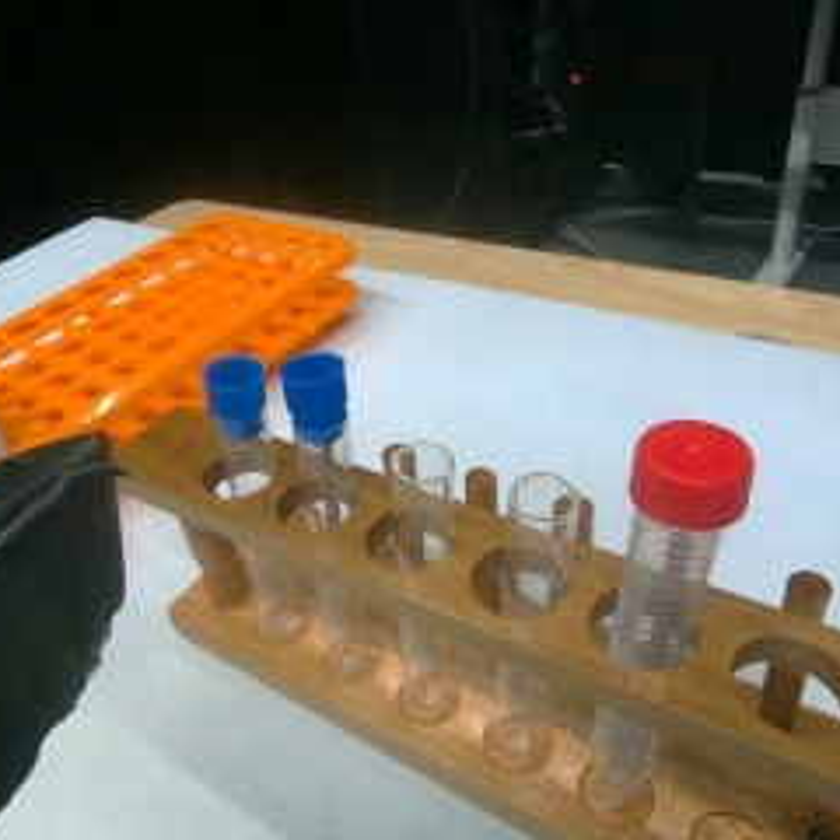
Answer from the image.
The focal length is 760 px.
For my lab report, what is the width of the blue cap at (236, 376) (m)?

0.014 m

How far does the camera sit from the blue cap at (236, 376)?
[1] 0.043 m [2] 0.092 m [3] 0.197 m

3

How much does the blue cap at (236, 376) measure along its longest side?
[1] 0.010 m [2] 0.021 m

2

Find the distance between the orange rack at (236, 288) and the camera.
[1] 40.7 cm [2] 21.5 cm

1

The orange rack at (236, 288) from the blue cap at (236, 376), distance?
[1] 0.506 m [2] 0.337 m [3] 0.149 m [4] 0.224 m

4

